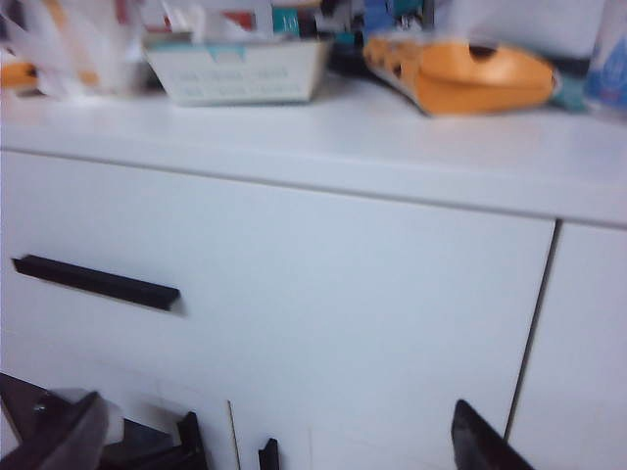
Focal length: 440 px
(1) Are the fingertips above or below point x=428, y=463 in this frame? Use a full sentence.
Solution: The fingertips appear above point x=428, y=463 in the frame.
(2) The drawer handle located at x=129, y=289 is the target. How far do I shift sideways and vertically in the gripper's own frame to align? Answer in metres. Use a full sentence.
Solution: The in-plane displacement from the gripper axis to the drawer handle located at x=129, y=289 amounts to 0.127 m left and 0.115 m down.
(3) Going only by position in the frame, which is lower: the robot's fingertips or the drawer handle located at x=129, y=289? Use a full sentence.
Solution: In the frame, the robot's fingertips appear lower than the drawer handle located at x=129, y=289.
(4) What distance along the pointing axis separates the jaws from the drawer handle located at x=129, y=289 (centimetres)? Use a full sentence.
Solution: The forward offset of the drawer handle located at x=129, y=289 from the gripper's fingertips along the tool axis is 18.1 cm.
